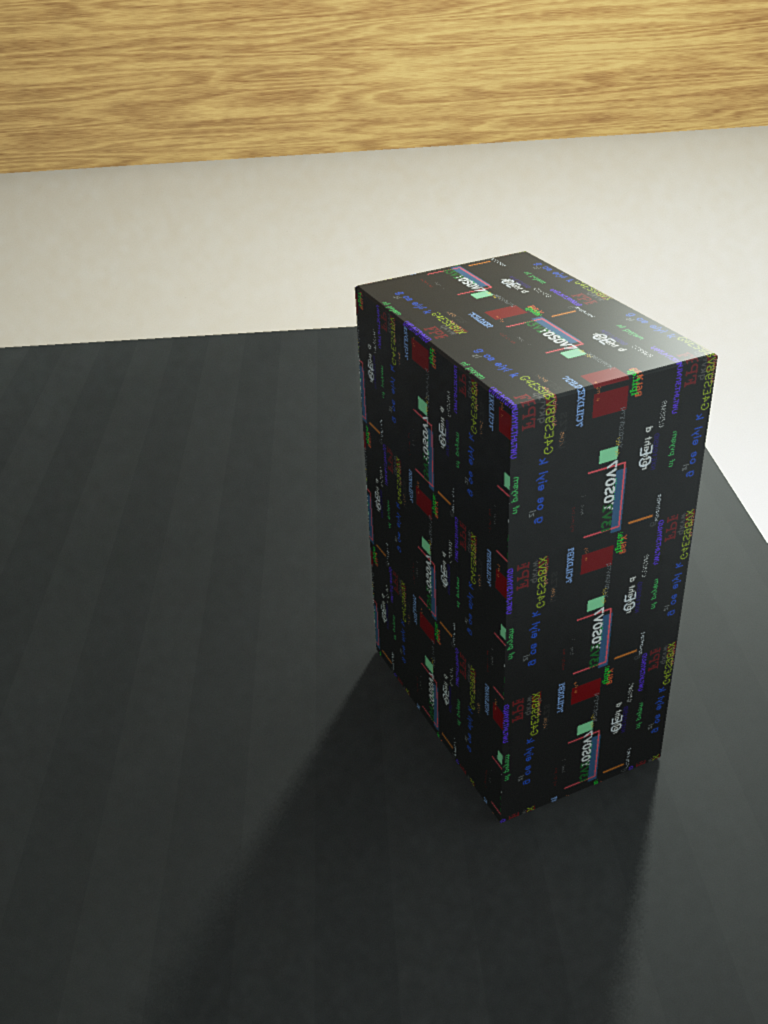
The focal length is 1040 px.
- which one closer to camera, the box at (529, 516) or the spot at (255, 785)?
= box at (529, 516)
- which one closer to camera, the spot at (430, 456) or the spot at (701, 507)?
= spot at (430, 456)
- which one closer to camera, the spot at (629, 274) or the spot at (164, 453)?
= spot at (164, 453)
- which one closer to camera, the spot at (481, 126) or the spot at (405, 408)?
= spot at (405, 408)
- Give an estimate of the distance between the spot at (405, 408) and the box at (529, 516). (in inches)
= 2.6
